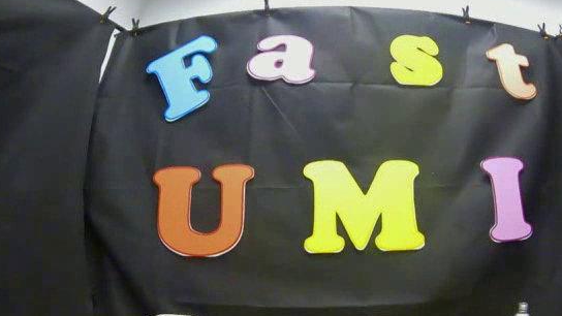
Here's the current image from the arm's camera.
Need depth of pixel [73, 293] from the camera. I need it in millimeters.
around 751 millimeters
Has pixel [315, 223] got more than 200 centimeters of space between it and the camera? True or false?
false
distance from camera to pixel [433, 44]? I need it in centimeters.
around 102.2 centimeters
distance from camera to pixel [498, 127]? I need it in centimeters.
around 86.4 centimeters
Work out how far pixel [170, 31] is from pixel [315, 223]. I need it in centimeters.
around 93.6 centimeters
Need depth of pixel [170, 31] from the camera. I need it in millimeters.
around 1109 millimeters
